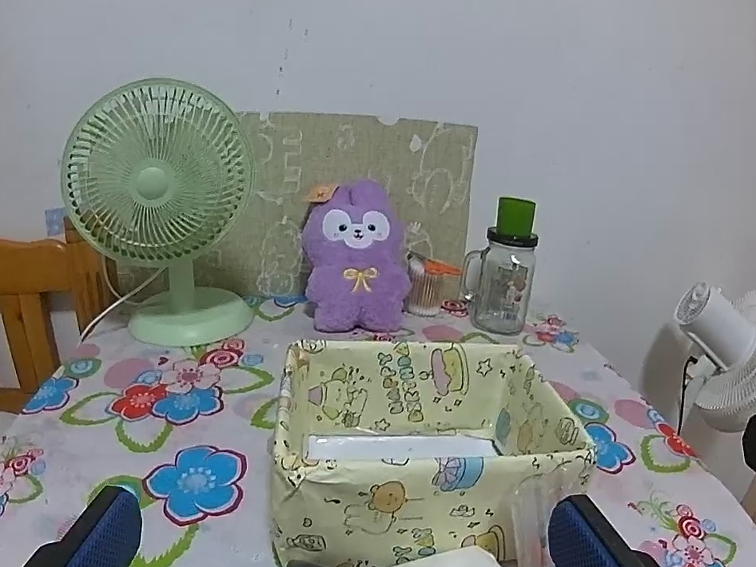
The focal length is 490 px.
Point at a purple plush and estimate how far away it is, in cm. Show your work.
Location: (358, 256)
Opposite edges: (308, 259), (403, 255)
Apparent size = √((403 - 308)² + (259 - 255)²) = 95 px
Actual size ≈ 12.8 cm
Distance from the camera = focal length × actual size / apparent size = 490 × 12.8 / 95 = 66.0 cm
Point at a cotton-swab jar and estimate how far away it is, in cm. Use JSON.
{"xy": [430, 288], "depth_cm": 69.8}
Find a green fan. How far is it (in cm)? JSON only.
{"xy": [162, 208], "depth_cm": 48.0}
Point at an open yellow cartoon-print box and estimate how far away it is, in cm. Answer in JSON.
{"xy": [430, 440], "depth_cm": 42.1}
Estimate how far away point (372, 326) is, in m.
0.650
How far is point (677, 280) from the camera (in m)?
0.806
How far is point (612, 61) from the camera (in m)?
0.626
